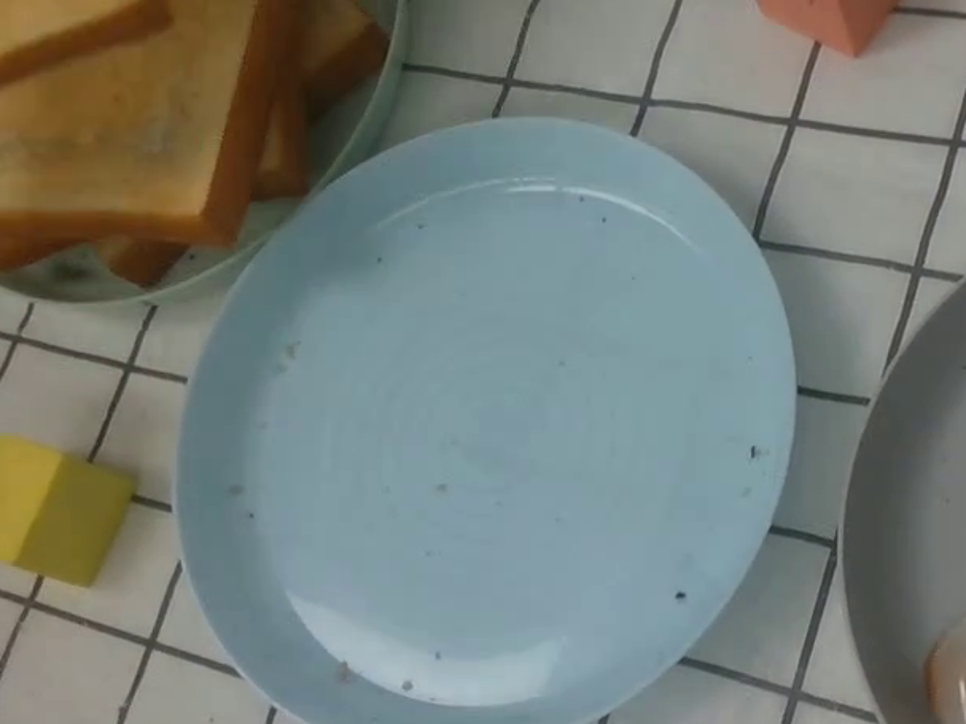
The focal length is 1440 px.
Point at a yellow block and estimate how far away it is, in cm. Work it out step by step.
Pixel: (37, 503)
Edge pixels: (12, 565), (52, 451)
Size in pixels = √((52 − 12)² + (565 − 451)²) = 121 px
Physical size ≈ 3.5 cm
Distance from the camera = focal length × physical size ÷ size in pixels = 1440 × 3.5 ÷ 121 = 41.7 cm
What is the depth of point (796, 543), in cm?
38.1
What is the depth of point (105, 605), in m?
0.448
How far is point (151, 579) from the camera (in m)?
0.445
